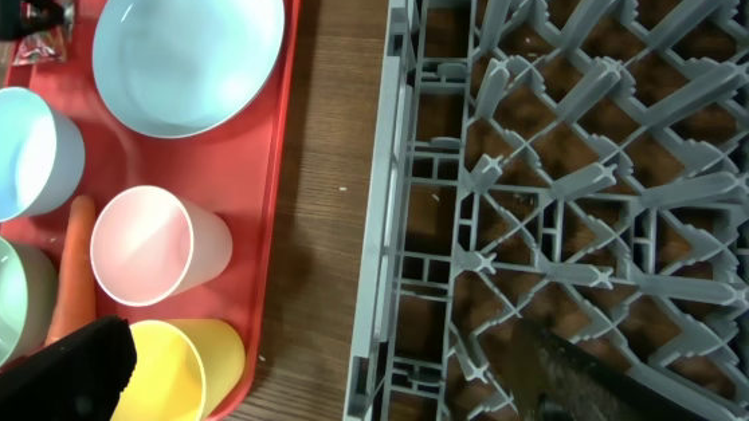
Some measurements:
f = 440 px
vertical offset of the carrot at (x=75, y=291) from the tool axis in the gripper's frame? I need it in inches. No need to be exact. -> down by 6 in
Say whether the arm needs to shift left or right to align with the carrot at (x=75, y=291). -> left
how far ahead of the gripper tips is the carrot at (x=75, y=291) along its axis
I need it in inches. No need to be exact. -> around 8 in
